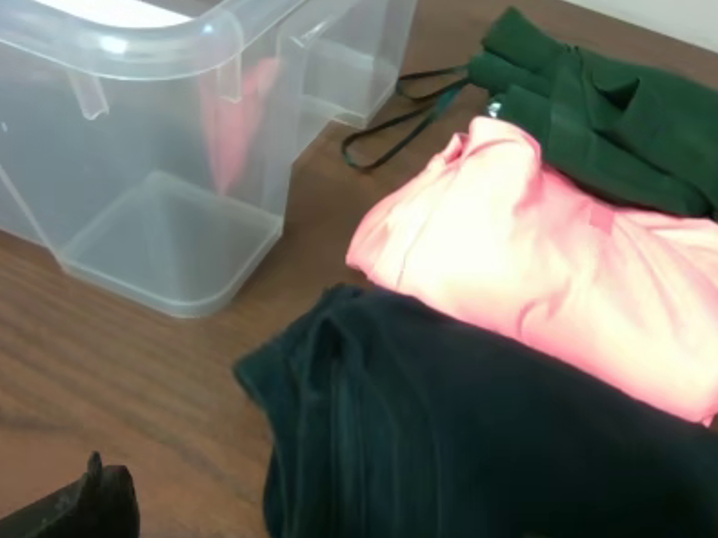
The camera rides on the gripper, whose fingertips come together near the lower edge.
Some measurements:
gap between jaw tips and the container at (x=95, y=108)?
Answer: Approximately 6.2 inches.
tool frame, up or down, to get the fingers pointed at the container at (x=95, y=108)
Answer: Up.
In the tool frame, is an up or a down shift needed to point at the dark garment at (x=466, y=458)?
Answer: Down.
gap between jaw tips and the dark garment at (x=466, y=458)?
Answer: Approximately 3.4 inches.
